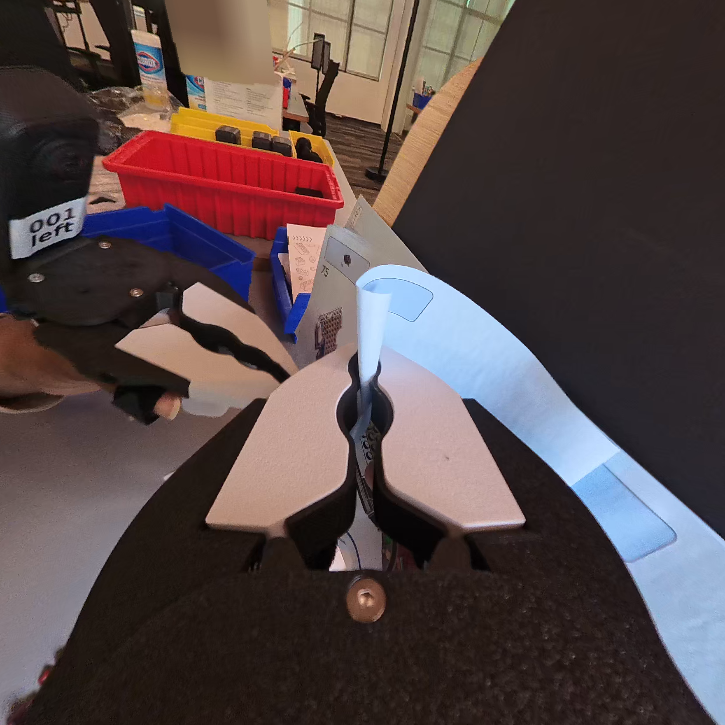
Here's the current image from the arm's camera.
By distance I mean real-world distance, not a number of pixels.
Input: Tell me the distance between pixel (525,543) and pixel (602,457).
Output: 5.2 cm
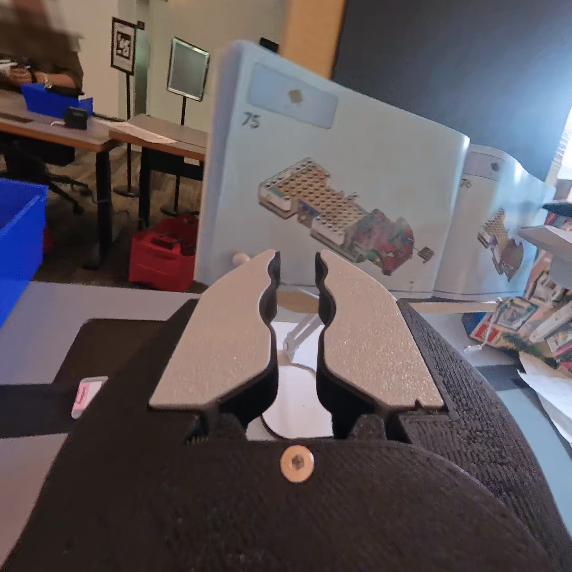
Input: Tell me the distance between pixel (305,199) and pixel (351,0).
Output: 11.7 cm
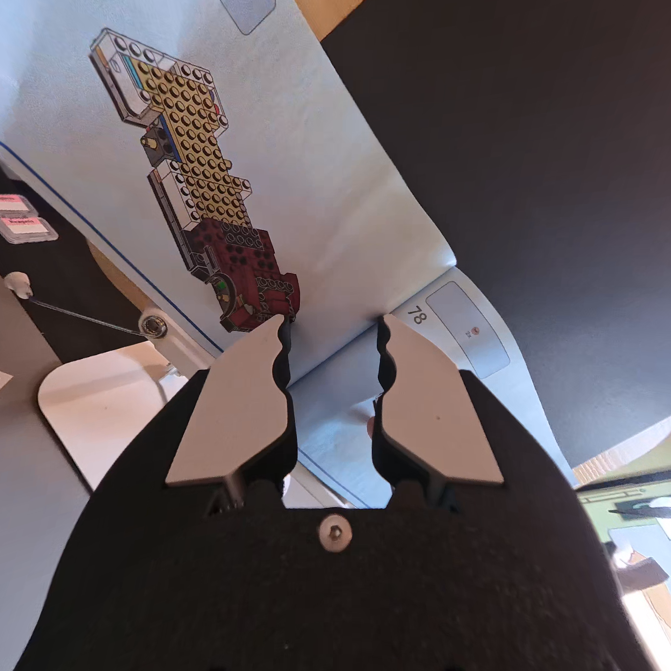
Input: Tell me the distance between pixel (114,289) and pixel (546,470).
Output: 36.5 cm
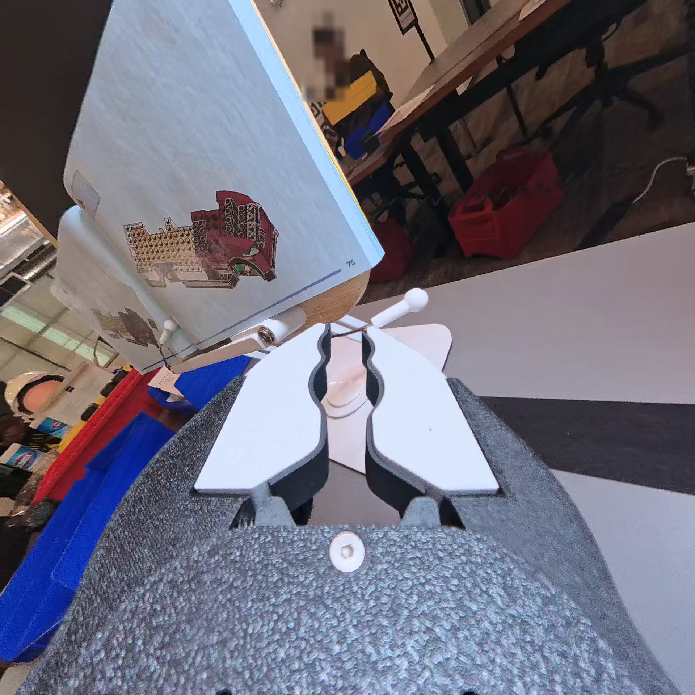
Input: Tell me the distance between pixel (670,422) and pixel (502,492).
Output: 16.6 cm
